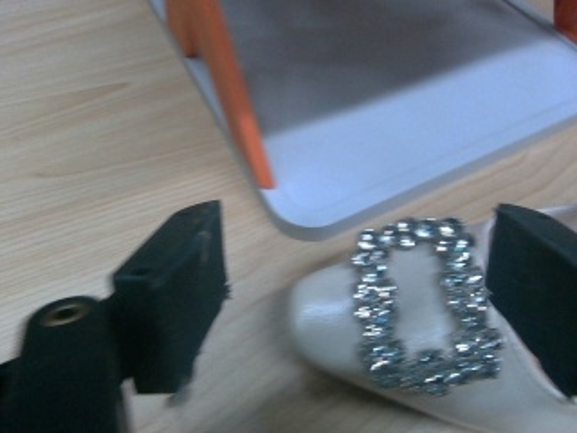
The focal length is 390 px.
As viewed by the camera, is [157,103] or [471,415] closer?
[471,415]

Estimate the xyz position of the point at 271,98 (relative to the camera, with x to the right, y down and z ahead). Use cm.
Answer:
(-0.9, -6.7, 22.4)

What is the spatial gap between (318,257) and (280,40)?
0.153m

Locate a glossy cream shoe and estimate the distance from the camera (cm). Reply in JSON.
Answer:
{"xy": [408, 379], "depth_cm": 12.3}

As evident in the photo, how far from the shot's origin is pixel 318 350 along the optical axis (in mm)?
134

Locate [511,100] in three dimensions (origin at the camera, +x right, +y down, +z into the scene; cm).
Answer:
(13.2, -6.9, 22.0)

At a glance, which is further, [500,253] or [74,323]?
[500,253]

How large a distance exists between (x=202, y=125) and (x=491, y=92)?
17.0 cm

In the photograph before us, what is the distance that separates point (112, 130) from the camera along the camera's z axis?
223mm

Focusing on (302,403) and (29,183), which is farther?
(29,183)

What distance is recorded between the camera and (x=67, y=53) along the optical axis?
0.260 metres

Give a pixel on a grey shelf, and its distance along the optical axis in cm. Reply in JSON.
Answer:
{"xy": [444, 136], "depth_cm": 20.6}

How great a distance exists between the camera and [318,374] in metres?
0.151

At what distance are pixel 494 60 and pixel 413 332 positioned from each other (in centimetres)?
20.1

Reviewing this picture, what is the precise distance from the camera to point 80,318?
6.6cm

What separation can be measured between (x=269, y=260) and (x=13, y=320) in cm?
10.6

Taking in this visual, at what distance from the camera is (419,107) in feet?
0.718

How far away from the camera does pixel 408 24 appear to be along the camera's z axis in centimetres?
26.3

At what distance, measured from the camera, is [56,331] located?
6.3 cm
